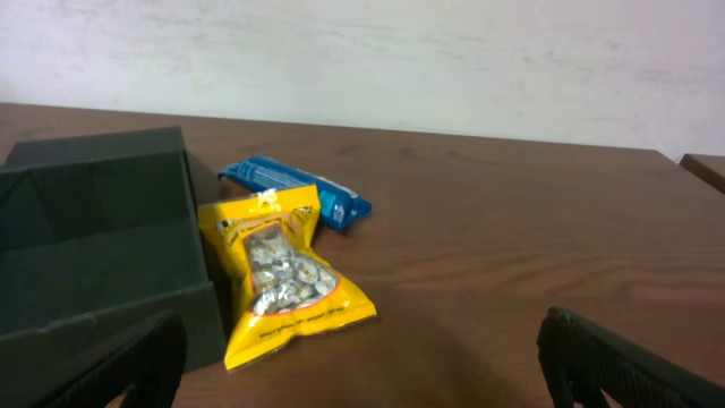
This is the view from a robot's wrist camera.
Question: Quick one: is the yellow bag at [296, 298] closer to the lens than the dark blue snack packet, or farther?
Options: farther | closer
Answer: closer

Question: Which way in the image, up or down, should the robot move the yellow bag at [296, 298] to put it at the dark blue snack packet?
Options: up | down
Answer: up

Question: Does the claw lie to the right of the yellow bag at [296, 298] here?
Options: No | Yes
Answer: Yes

Question: To come in line with the gripper, should the dark blue snack packet be moved right or left in this photo?
Options: right | left
Answer: right

